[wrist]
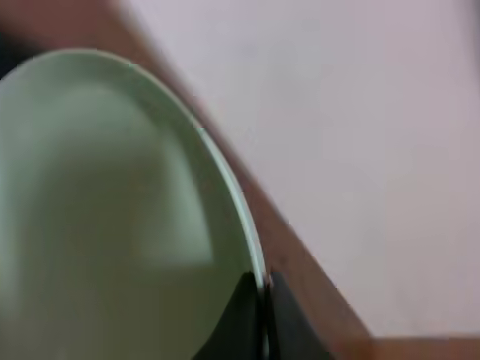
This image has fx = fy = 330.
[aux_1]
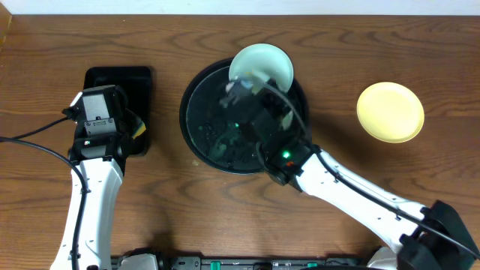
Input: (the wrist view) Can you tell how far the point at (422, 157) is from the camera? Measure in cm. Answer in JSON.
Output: {"answer_cm": 45}
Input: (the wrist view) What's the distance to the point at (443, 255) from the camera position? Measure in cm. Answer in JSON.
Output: {"answer_cm": 57}
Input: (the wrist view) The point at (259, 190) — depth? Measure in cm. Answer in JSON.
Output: {"answer_cm": 58}
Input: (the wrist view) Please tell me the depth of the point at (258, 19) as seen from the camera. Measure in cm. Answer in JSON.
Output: {"answer_cm": 39}
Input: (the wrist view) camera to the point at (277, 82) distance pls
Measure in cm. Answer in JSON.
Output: {"answer_cm": 44}
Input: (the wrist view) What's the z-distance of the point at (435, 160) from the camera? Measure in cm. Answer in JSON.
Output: {"answer_cm": 45}
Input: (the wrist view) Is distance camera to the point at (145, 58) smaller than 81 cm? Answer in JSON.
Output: {"answer": true}
